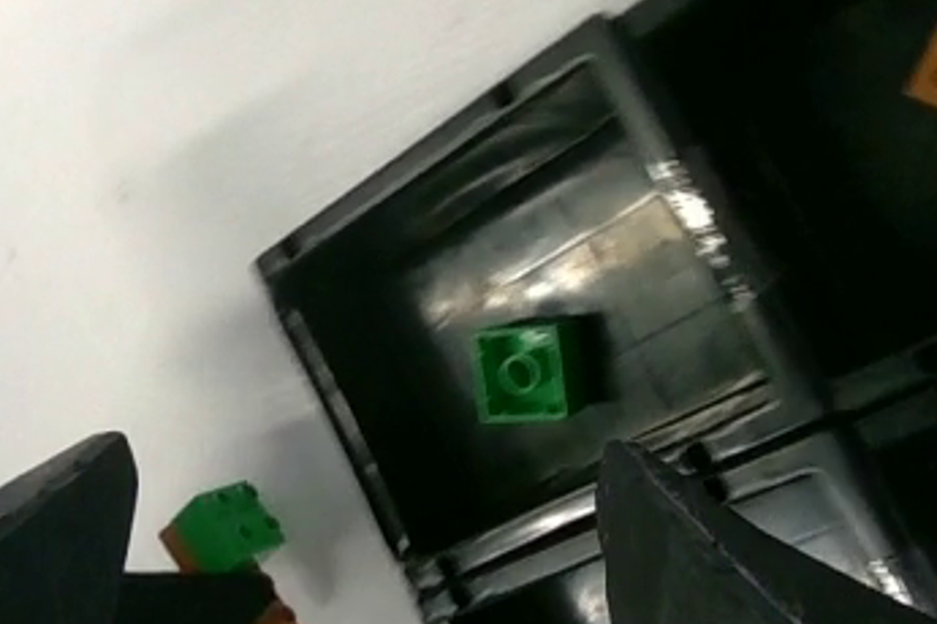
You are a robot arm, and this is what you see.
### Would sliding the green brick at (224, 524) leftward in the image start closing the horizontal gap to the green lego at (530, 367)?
no

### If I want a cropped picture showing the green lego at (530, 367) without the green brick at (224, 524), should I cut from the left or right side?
left

